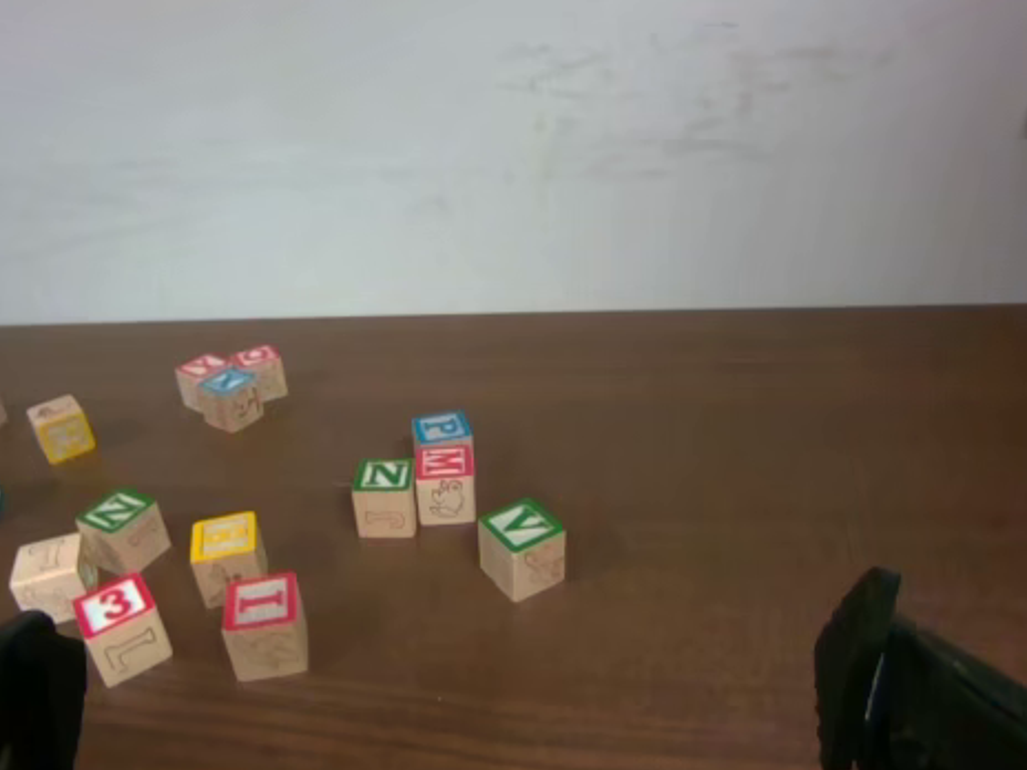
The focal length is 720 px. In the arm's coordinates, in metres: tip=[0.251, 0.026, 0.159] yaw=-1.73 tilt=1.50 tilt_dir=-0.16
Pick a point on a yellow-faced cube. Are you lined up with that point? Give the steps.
Yellow-faced cube: at (58, 417)
Spot straight below the gripper: below the picture
Error right in the picture ≈ -0.248 m
Error up in the picture ≈ 0.336 m
Picture right, in the arm's axes = (cos(yaw), sin(yaw)) = (cos(-1.73), sin(-1.73)) = (-0.159, -0.987)
Picture up, in the arm's axes = (-sin(yaw), cos(yaw)) = (0.987, -0.159)
Move = error right · picture right + error up · picture up = -0.248 · (-0.159, -0.987) + 0.336 · (0.987, -0.159) = (0.371, 0.191) m
New position = tip + move = (0.251, 0.026) + (0.371, 0.191) = (0.622, 0.217) m
Distance to move = √(0.371² + 0.191²) = 0.417 m
Lined up (within 0.02 m)? 0.417 ≥ 0.02, so no
